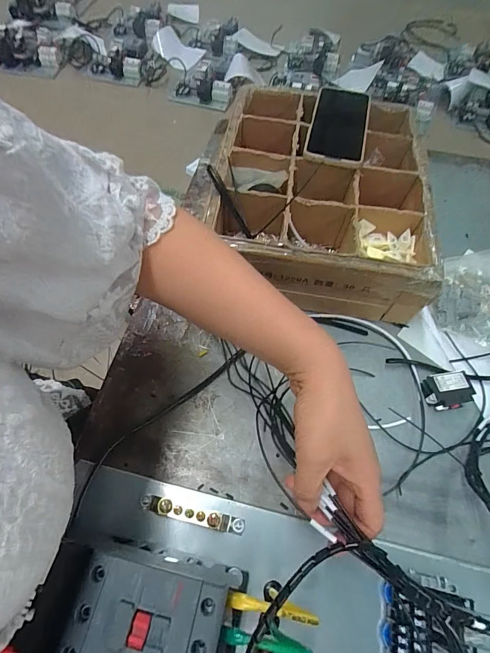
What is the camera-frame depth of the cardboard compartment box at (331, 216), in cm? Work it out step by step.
Edge pixels: (315, 93), (315, 312)
Real span across the view ≈ 31.4 cm
Apparent span = 312 - 93 = 219 px
Focal length ≈ 340 px
Depth = focal length * real span / apparent span = 340 * 31.4 / 219 = 48.7 cm
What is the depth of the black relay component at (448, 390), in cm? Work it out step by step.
Edge pixels: (421, 391), (475, 391)
Real span across the view ≈ 6.3 cm
Apparent span = 475 - 421 = 54 px
Depth = focal length * real span / apparent span = 340 * 6.3 / 54 = 39.7 cm
